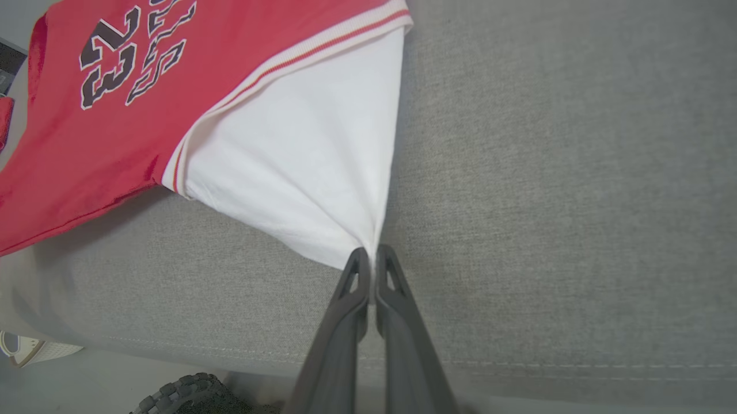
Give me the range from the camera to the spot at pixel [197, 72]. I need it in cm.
About 17.9 centimetres.

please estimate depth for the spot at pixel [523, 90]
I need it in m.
About 0.114 metres.

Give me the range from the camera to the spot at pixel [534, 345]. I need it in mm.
About 105 millimetres.

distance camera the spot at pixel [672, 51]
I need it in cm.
About 9.6 centimetres.

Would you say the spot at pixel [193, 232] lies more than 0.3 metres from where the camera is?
No.

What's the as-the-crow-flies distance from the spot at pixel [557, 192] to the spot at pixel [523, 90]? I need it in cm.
About 4.4 centimetres.

